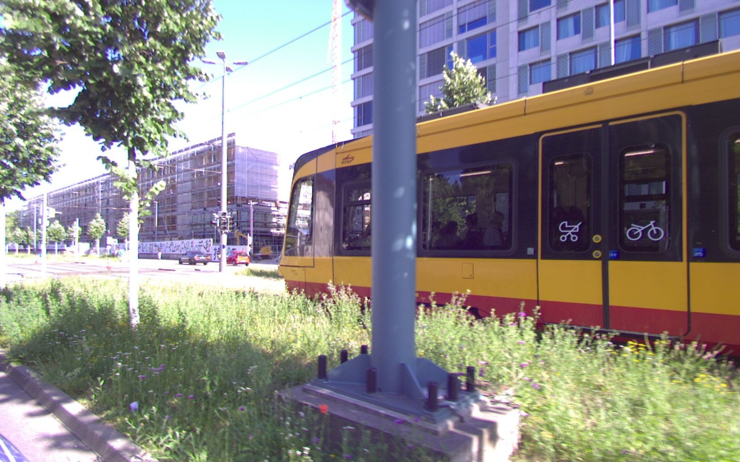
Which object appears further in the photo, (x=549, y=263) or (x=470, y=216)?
(x=470, y=216)

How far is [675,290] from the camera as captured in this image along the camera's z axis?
184 inches

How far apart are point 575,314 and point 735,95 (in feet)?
8.77

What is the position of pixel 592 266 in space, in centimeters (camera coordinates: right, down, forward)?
(261, 40, 518)

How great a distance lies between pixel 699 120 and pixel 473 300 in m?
3.20

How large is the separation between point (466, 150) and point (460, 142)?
34 centimetres

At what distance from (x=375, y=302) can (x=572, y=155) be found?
362cm

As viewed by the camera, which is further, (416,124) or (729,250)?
(729,250)

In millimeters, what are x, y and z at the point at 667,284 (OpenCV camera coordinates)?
(3160, 559, 4741)

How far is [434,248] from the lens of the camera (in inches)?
259

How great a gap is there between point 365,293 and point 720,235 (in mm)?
4748

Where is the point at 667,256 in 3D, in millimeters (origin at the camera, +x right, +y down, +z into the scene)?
(3163, 271, 4751)

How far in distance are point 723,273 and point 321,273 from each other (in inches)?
227

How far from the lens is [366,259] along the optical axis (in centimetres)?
741

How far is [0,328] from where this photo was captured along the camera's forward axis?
20.2ft

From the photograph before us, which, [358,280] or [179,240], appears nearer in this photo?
[358,280]

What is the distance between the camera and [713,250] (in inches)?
177

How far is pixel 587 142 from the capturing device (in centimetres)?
534

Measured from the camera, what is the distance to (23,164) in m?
13.1

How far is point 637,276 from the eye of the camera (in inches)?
193

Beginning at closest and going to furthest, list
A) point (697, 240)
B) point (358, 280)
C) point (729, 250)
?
point (729, 250) < point (697, 240) < point (358, 280)

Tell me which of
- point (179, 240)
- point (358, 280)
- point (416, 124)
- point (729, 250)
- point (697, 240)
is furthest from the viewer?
point (179, 240)

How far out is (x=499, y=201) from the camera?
637cm
